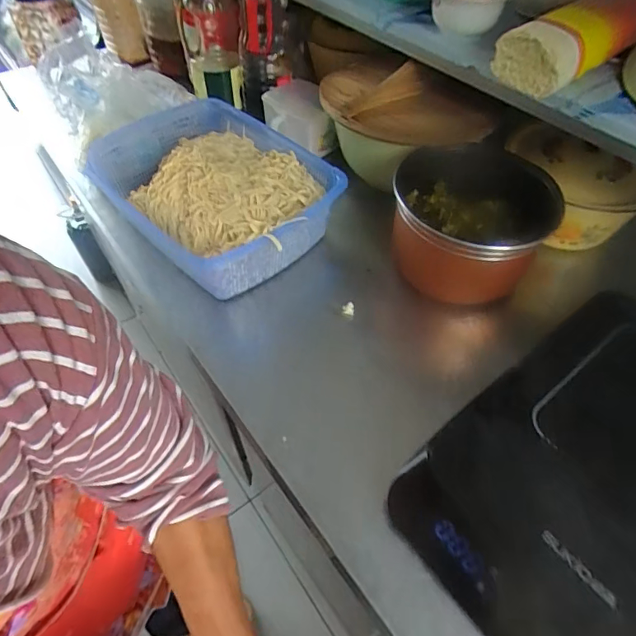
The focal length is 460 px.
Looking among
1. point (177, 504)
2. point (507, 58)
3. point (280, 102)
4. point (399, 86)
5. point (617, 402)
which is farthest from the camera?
point (280, 102)

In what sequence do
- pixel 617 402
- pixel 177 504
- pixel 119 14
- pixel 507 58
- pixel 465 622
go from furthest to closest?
pixel 119 14 > pixel 507 58 > pixel 617 402 > pixel 465 622 > pixel 177 504

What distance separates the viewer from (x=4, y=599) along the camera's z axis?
0.258m

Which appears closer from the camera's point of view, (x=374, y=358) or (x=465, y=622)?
(x=465, y=622)

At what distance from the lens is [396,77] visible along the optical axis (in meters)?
0.697

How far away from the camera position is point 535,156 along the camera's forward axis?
26.87 inches

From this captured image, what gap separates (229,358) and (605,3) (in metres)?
0.688

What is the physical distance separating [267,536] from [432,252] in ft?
2.619

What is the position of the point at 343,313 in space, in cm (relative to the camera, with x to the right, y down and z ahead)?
(3.7, -0.7, 66.1)

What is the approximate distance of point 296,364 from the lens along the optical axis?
61.1cm

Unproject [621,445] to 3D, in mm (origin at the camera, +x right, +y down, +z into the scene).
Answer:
(306, 128, 455)

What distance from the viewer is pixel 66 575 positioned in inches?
17.25

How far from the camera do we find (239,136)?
0.799 m

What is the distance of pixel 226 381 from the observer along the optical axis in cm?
59.7

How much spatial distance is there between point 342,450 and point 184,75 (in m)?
0.902

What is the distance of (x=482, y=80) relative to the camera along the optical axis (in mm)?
599

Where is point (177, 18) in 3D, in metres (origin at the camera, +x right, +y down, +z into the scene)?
(-0.279, -0.598, 0.905)

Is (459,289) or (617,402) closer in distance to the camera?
(617,402)

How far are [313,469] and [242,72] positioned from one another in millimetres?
742

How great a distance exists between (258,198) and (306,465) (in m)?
0.349

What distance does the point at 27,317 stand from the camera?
20.8 centimetres

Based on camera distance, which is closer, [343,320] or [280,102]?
[343,320]

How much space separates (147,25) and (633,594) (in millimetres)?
1252
